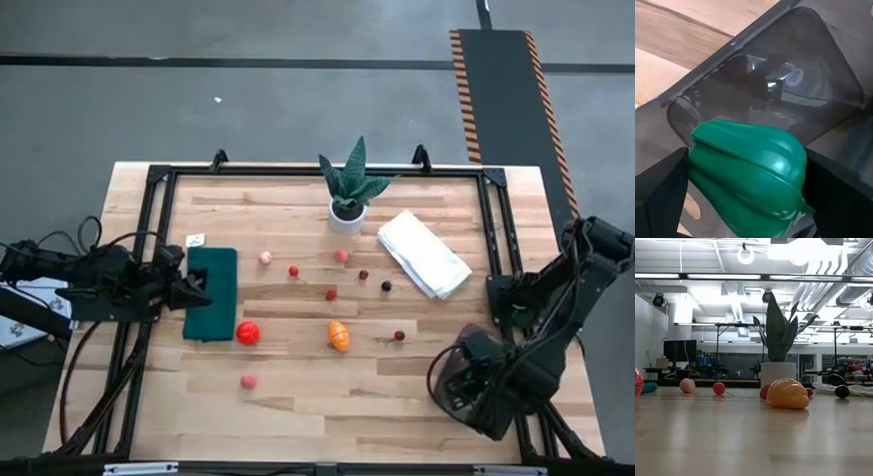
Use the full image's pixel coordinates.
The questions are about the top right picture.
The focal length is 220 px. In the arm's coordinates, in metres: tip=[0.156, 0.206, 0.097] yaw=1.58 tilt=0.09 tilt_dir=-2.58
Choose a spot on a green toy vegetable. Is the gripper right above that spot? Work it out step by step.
Green toy vegetable: pixel (748, 168)
Where the gripper would land: (745, 156)
Gap right in the picture ≈ 0.000 m
Gap up in the picture ≈ 0.007 m (as if seen from straight overhead; perspective puts the point's pixel below the landing spot)
Picture right, in the arm's axes = (cos(yaw), sin(yaw)) = (cos(1.58), sin(1.58)) = (-0.009, 1.000)
Picture up, in the arm's axes = (-sin(yaw), cos(yaw)) = (-1.000, -0.009)
Move = gap right × picture right + gap up × picture up = 0.000 × (-0.009, 1.000) + 0.007 × (-1.000, -0.009) = (-0.007, 0.000) m
New position = tip + move = (0.156, 0.206) + (-0.007, 0.000) = (0.149, 0.206) m
Distance to move = √((-0.007)² + 0.000²) = 0.007 m
Lined up (within 0.02 m)? 0.007 < 0.02, so yes
